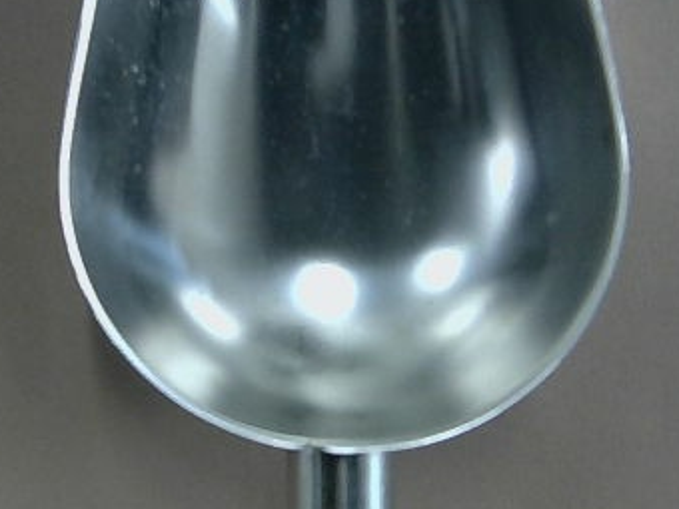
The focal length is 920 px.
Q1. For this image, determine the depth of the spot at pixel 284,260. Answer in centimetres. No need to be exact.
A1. From where the picture was taken, the spot at pixel 284,260 is about 19 centimetres away.

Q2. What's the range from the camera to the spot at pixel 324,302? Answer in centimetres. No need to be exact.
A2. From the viewpoint of this photo, the spot at pixel 324,302 is 19 centimetres away.

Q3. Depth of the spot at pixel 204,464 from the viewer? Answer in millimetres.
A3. The z-distance from the camera to the spot at pixel 204,464 is 212 millimetres.

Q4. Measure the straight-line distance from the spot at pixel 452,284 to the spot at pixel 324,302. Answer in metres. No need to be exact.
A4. Measured point to point, the spot at pixel 452,284 and the spot at pixel 324,302 are 0.03 metres apart.

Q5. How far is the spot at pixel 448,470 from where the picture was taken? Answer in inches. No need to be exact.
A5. Seen from the camera, the spot at pixel 448,470 lies at a depth of 8 inches.

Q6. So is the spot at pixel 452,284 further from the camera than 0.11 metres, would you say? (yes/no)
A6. yes

